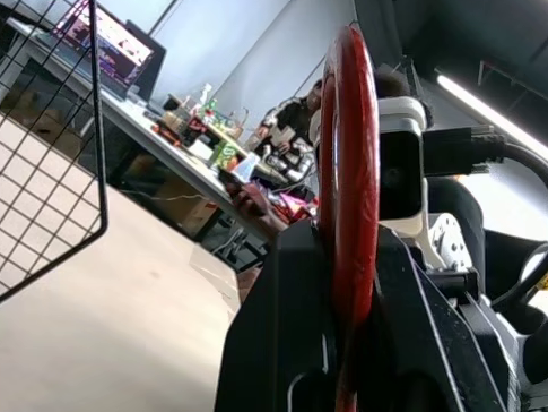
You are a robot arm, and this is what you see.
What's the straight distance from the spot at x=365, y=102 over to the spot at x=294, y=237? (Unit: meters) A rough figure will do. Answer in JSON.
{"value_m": 0.03}
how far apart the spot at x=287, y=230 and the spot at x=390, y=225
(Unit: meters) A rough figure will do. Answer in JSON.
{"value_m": 0.12}
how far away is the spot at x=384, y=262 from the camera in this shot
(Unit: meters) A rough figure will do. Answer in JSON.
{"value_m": 0.07}
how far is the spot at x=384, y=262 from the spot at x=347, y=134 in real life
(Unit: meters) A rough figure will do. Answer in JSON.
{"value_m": 0.02}
